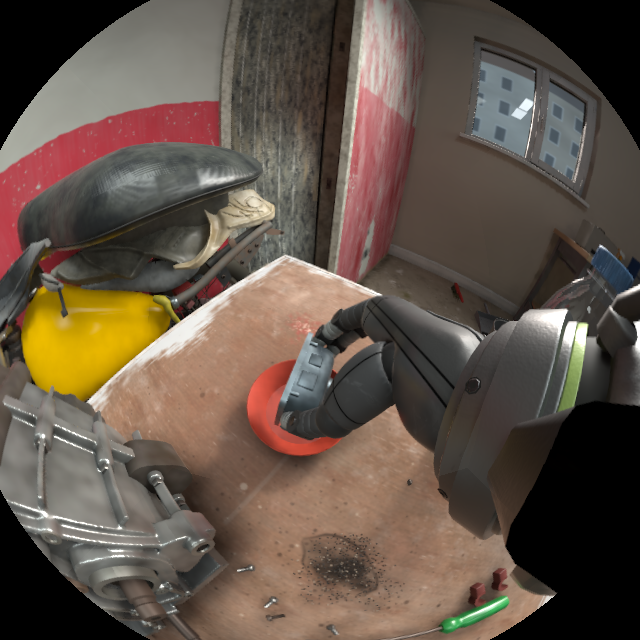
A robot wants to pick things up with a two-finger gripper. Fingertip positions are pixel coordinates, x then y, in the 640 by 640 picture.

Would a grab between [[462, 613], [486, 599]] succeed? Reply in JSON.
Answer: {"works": false, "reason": "slips"}

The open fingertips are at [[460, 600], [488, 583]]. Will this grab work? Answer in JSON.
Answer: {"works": true}

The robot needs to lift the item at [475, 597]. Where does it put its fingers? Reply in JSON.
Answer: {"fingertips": [[461, 600], [486, 586]]}

